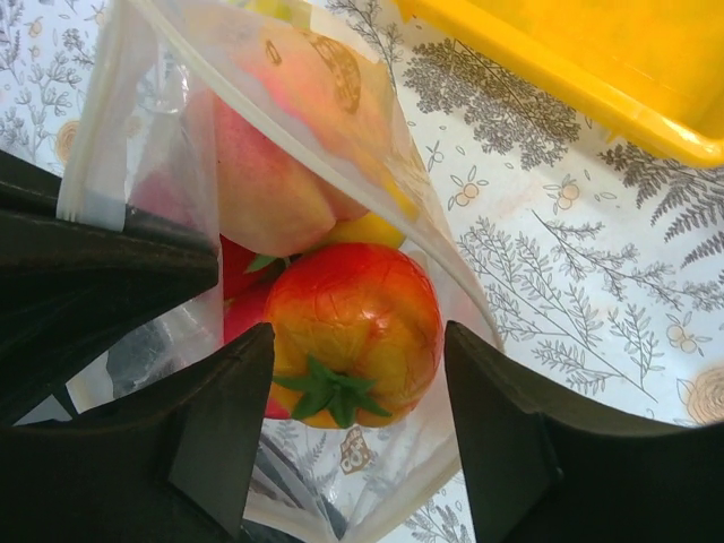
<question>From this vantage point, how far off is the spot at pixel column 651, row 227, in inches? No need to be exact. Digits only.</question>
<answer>11</answer>
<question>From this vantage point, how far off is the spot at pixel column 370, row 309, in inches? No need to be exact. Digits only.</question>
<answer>6</answer>
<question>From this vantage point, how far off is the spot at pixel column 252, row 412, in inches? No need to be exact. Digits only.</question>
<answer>5</answer>
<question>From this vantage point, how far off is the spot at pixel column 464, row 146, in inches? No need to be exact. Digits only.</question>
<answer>11</answer>
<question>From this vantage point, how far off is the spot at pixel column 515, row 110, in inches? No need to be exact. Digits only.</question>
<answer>11</answer>
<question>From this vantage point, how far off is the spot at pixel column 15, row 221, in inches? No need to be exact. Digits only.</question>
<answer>3</answer>
